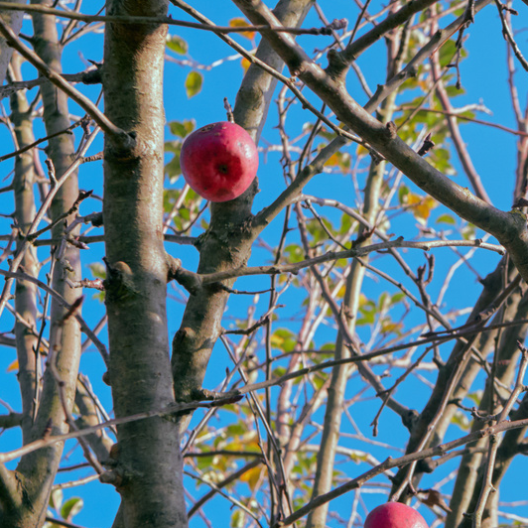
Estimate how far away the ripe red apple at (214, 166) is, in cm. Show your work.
Endpoints: (220, 121), (220, 202)
Physical span ≈ 20.2 cm
Apparent span = 202 - 121 = 81 px
Focal length ≈ 850 px
Depth = focal length · physical span / apparent span = 850 · 20.2 / 81 = 212.0 cm
